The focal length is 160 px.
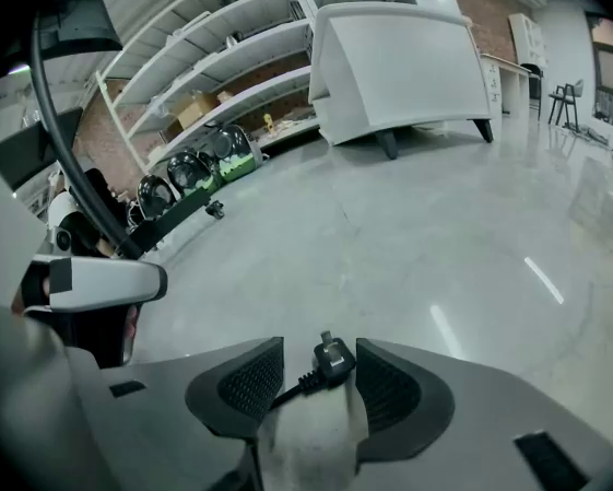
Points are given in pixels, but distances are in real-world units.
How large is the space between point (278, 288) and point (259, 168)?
1.21 m

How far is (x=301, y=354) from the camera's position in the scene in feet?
0.39

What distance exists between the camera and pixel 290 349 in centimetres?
12.7

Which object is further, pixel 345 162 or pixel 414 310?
pixel 345 162

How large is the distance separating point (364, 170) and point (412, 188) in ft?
0.55

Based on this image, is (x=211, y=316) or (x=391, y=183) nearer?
(x=211, y=316)

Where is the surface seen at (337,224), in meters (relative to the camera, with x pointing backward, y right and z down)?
(-0.238, 0.044, -0.030)

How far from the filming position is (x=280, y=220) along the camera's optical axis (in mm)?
322

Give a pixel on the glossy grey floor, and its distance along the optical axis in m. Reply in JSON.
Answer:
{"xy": [434, 238], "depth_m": 0.152}

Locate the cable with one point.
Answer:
(330, 360)

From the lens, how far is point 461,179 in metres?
0.21

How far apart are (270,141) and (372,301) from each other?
60.34 inches

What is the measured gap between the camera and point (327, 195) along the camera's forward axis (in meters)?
0.33

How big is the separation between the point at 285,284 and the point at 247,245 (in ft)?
0.48

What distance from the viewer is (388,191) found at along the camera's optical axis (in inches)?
10.24

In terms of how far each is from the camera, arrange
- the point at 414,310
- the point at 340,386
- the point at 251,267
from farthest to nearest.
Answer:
the point at 251,267
the point at 414,310
the point at 340,386

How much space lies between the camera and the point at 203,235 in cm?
47.0

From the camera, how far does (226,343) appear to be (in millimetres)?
153

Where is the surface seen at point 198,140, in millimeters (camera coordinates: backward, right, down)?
(-1371, -1073, -1038)
